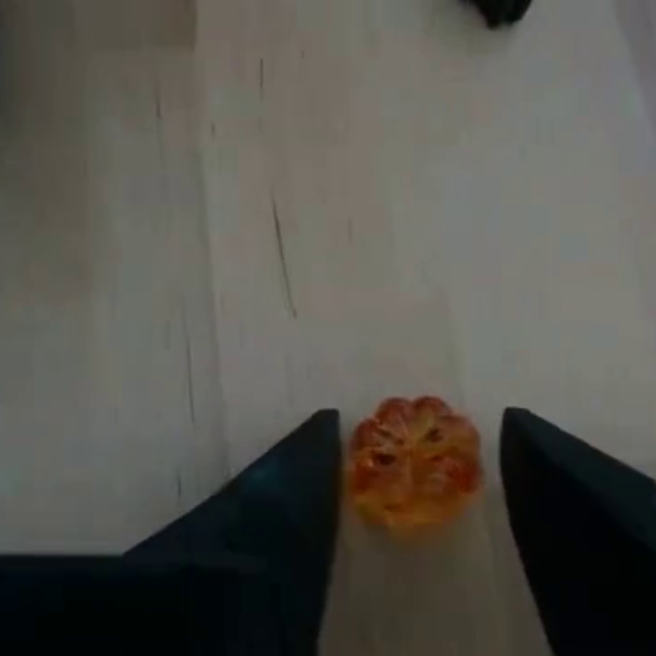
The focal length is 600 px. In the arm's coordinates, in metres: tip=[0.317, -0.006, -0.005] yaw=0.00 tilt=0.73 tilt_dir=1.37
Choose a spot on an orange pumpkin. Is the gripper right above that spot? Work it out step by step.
Orange pumpkin: pixel (414, 449)
Going straight down, the gripper lands at: (418, 432)
Offset right in the image ~ -0.004 m
Offset up in the image ~ -0.005 m
Image right, in the arm's axes = (cos(yaw), sin(yaw)) = (cos(0.00), sin(0.00)) = (1.000, 0.000)
Image up, in the arm's axes = (-sin(yaw), cos(yaw)) = (0.000, 1.000)
Move = offset right * image right + offset up * image up = -0.004 * (1.000, 0.000) + (-0.005) * (0.000, 1.000) = (-0.004, -0.005) m
Target = tip + move = (0.317, -0.006) + (-0.004, -0.005) = (0.313, -0.011) m
Distance to move = sqrt((-0.004)**2 + (-0.005)**2) = 0.006 m
Lined up (within 0.02 m)? 0.006 < 0.02, so yes
